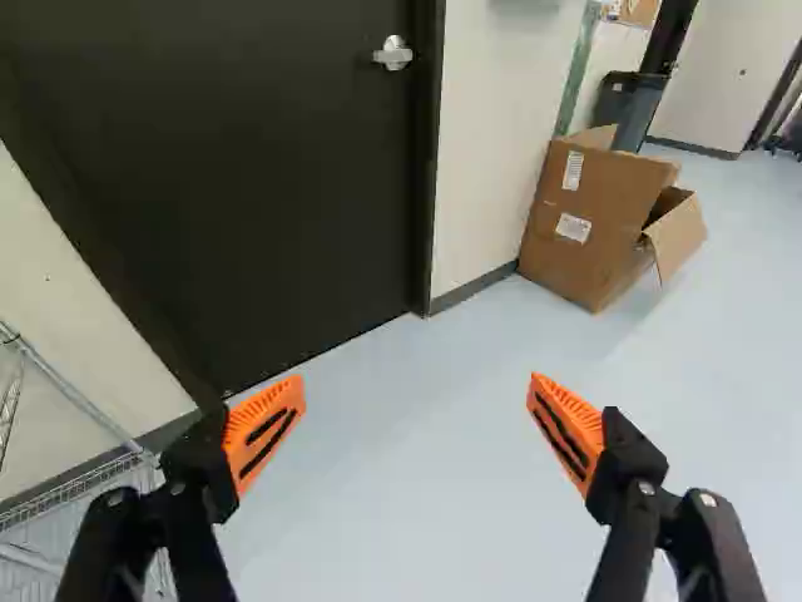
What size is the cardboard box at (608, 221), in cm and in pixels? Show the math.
Actual span: about 72.5 cm
Edges: (538, 185), (683, 260)
Span in pixels = sqrt((683 - 538)^2 + (260 - 185)^2) = 163 px
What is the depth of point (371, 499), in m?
0.80
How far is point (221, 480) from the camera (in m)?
0.11
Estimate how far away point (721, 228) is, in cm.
217.5
